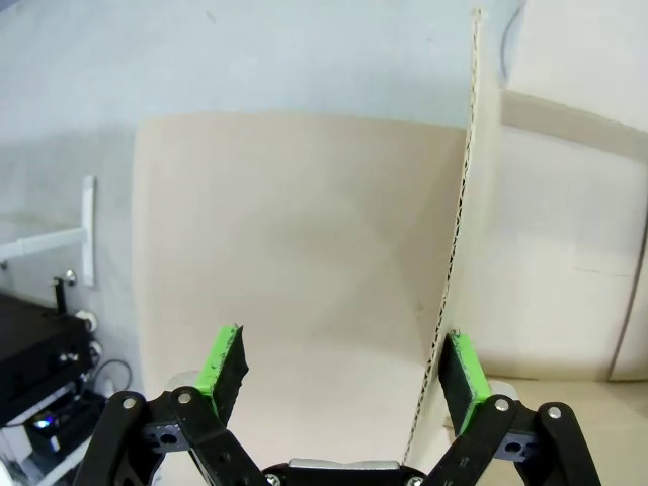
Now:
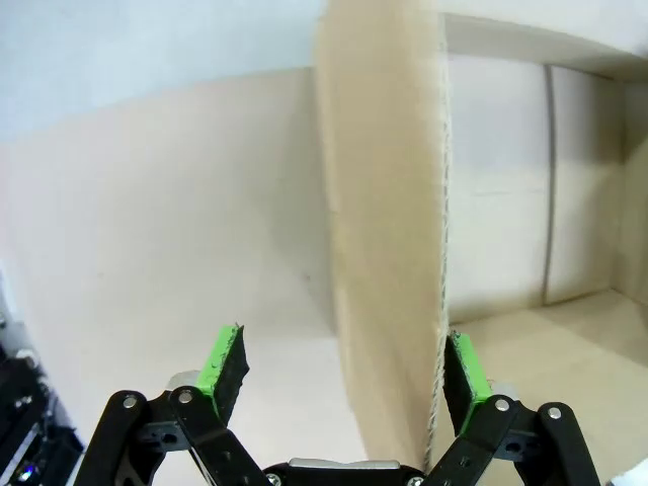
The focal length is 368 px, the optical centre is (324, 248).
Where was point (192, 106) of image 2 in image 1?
[359, 138]
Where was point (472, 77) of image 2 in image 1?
[589, 165]
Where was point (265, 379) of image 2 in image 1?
[354, 391]
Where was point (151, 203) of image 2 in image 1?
[302, 209]
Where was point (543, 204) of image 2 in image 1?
[626, 288]
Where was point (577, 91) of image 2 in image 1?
out of view
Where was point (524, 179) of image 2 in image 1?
[615, 263]
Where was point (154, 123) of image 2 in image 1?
[322, 142]
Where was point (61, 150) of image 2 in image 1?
[227, 141]
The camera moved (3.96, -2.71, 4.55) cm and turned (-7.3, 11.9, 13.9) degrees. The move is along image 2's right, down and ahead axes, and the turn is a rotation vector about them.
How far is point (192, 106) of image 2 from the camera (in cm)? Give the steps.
In image 1: (359, 138)
Lens distortion: too large to triangulate
Estimated depth ~ 26.4 cm
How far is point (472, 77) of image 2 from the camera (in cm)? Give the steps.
In image 1: (589, 165)
Lens distortion: too large to triangulate
Estimated depth ~ 27.3 cm
